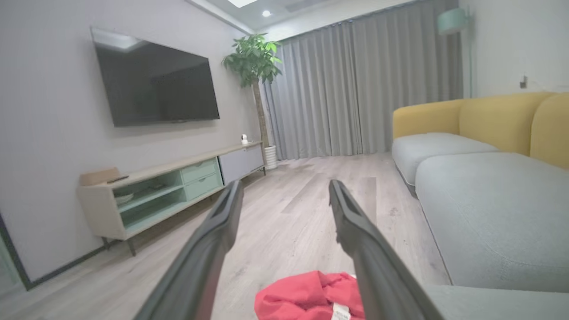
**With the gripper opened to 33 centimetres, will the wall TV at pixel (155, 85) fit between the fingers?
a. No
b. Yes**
a

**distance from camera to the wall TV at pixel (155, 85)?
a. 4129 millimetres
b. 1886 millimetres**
b

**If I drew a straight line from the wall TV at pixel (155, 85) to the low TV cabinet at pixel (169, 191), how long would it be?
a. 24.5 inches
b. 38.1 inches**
b

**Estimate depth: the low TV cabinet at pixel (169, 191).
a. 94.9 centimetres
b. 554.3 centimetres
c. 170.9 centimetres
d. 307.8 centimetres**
c

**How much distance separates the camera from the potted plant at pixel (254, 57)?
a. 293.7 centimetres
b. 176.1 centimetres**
a

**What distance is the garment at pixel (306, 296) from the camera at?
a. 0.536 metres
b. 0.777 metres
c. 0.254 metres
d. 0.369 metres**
d

